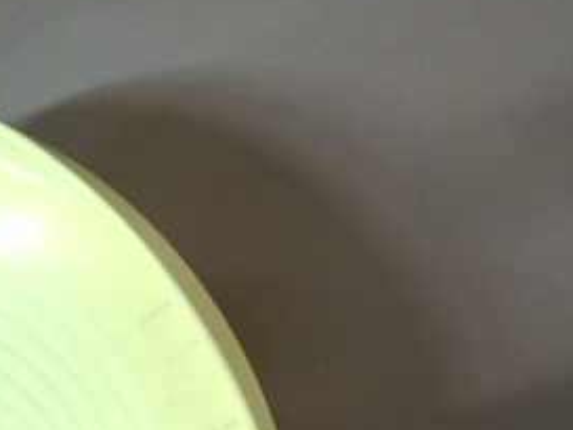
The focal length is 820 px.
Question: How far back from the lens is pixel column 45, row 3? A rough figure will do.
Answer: It's 0.23 metres away.

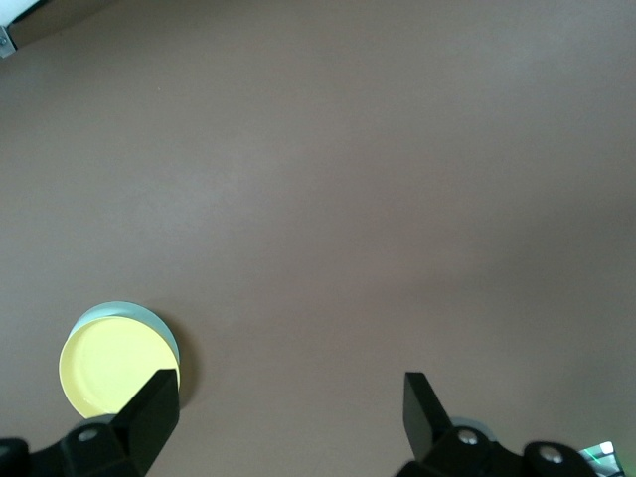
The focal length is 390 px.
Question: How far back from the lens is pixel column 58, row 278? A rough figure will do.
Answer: It's 0.60 metres away.

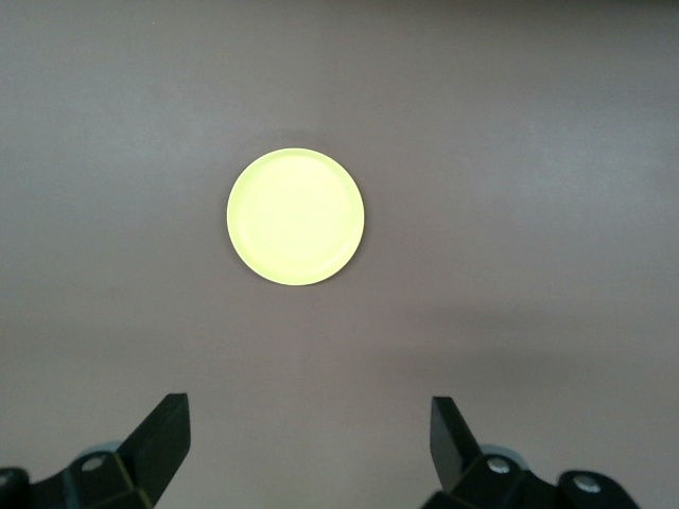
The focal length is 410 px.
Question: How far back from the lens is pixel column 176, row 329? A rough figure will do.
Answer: It's 0.59 metres away.

